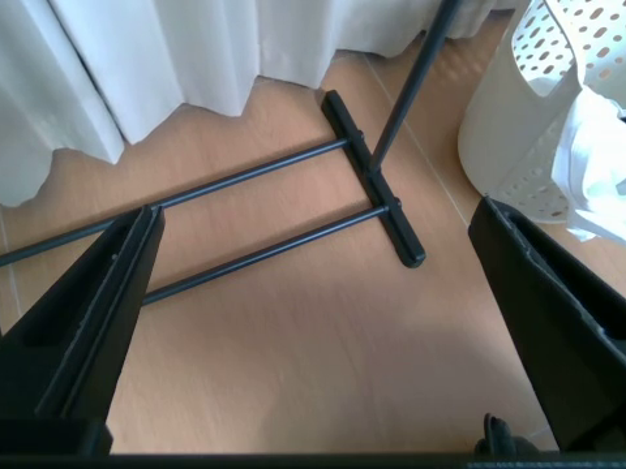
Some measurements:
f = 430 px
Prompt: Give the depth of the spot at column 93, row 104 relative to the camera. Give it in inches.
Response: About 25.6 inches

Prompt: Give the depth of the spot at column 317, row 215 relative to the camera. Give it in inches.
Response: About 32.3 inches

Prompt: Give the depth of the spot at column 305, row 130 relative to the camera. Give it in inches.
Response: About 34.8 inches

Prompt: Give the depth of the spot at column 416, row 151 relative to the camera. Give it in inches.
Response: About 35.3 inches

